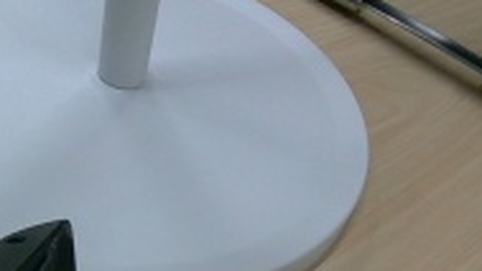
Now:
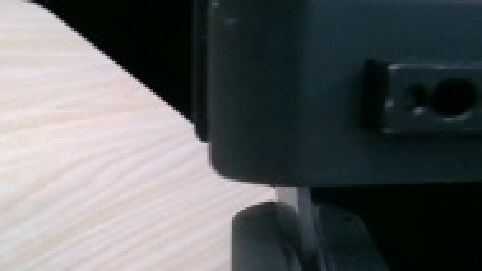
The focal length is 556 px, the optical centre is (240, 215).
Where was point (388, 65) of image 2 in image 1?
moved
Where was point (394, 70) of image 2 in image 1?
moved
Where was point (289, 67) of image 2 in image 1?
moved
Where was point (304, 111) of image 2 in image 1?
moved
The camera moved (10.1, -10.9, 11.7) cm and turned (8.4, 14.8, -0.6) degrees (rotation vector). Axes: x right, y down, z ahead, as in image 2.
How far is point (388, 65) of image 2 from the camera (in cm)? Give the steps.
Match in image 1: it moved, so can't triangulate
Estimated depth ≈ 5.4 cm
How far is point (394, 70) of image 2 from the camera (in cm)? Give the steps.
Match in image 1: it moved, so can't triangulate
Estimated depth ≈ 5.3 cm
